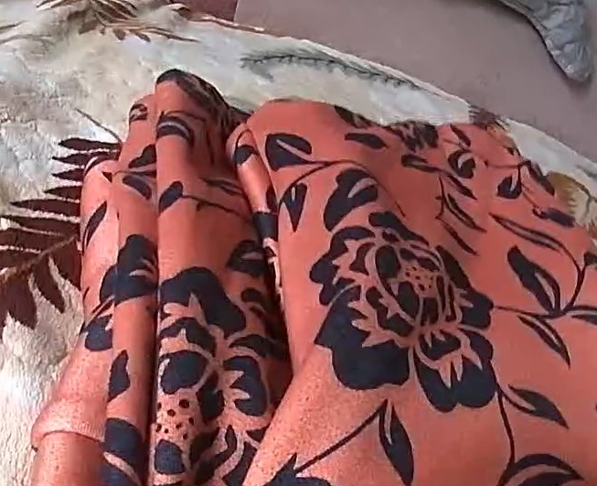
Prompt: Need to know the nearer one: the point at (115, 365) or the point at (566, 102).
Response: point at (115, 365)

Prompt: How far off is the point at (535, 334) from the point at (258, 13) (cm)? Just the number.
Response: 51.8

Prompt: Say the depth of the point at (46, 424). Use cm. Just the number.
Response: 11.5

Prompt: What's the z-distance of the point at (258, 13) from the camera (cm)? Just the number.
Response: 59.5

